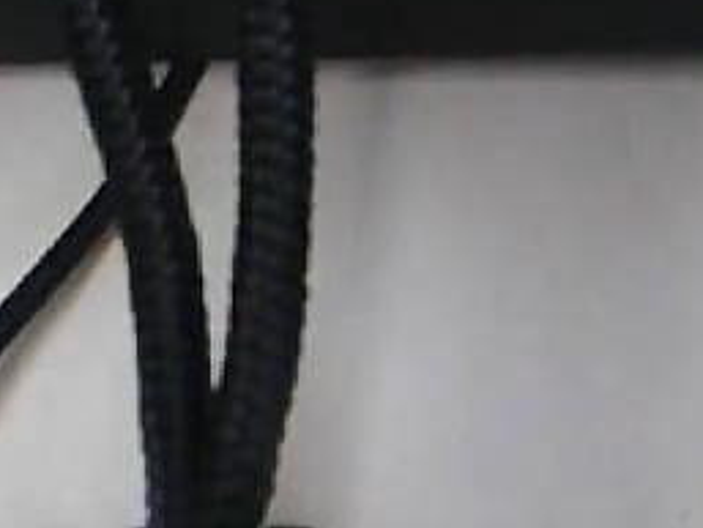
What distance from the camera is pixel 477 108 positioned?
11.69 inches

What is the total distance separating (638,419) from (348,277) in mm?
64

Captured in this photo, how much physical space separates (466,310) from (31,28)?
0.107 meters

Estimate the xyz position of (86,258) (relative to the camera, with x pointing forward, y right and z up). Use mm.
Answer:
(288, -57, 1)

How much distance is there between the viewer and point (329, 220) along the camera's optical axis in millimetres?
290

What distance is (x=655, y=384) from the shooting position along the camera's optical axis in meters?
0.282

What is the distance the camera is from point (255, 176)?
0.385 ft

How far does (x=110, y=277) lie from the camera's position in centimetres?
28.7

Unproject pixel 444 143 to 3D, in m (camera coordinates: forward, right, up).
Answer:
(0.295, 0.019, 0.025)

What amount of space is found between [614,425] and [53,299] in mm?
119

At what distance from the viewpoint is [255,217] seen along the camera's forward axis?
0.117 meters

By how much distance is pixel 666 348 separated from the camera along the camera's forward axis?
0.283 meters

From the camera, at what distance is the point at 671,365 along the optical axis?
11.12 inches

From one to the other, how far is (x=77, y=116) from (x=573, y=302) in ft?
0.373

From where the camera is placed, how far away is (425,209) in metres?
0.291

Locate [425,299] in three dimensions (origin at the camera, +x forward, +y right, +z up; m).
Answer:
(0.286, 0.015, -0.008)
